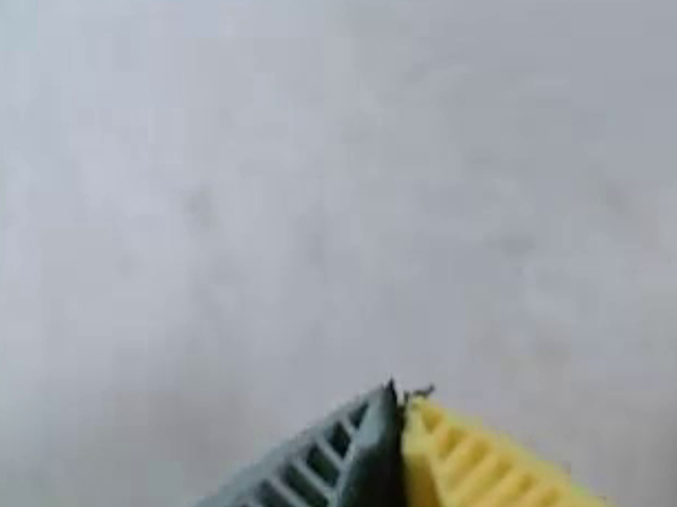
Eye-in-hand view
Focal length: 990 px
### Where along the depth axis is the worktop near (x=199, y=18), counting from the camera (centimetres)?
25.0 cm

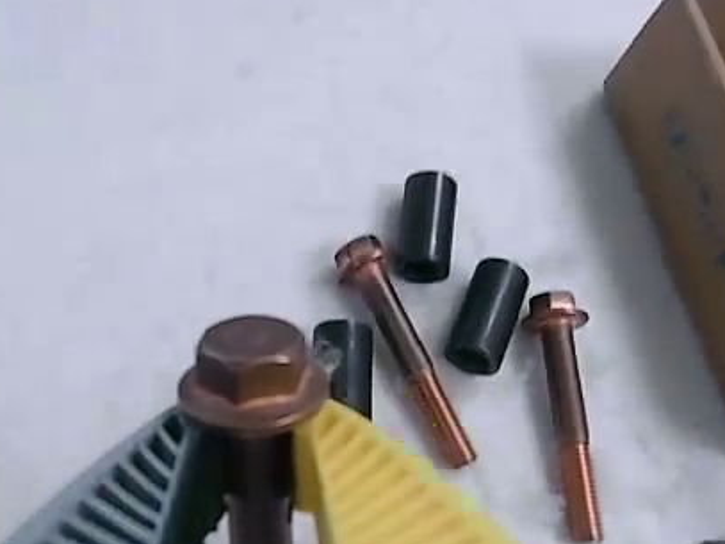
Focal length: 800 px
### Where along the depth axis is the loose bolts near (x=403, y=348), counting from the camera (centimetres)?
23.6 cm

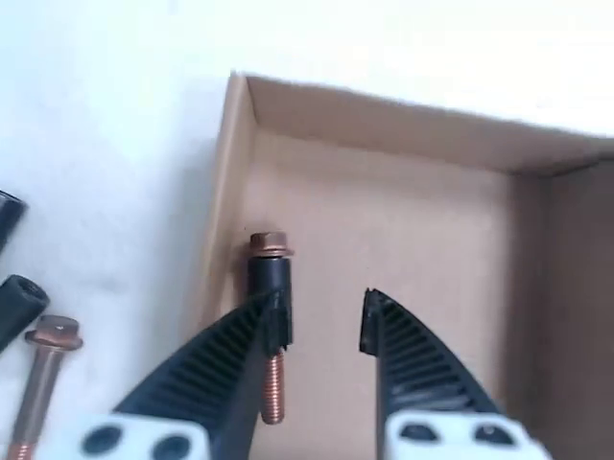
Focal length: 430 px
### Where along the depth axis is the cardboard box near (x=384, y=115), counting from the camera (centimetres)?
15.9 cm

